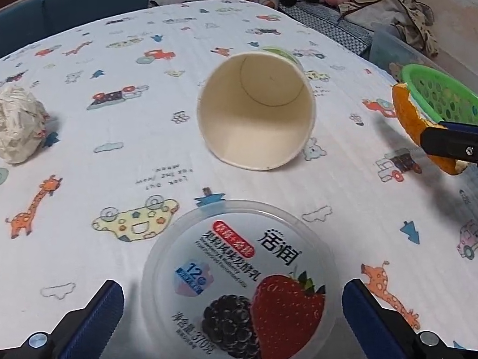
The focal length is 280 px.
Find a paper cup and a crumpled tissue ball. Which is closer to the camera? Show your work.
Paper cup: at (256, 110), depth ≈ 17.5 cm
Crumpled tissue ball: at (16, 129), depth ≈ 14.3 cm
Depths: 14.3 < 17.5
Answer: crumpled tissue ball
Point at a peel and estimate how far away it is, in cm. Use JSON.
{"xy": [408, 113], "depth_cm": 15.6}
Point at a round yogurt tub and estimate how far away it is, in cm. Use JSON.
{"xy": [239, 295], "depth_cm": 11.1}
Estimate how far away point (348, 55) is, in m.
0.32
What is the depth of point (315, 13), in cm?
96.9
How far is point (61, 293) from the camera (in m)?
0.12
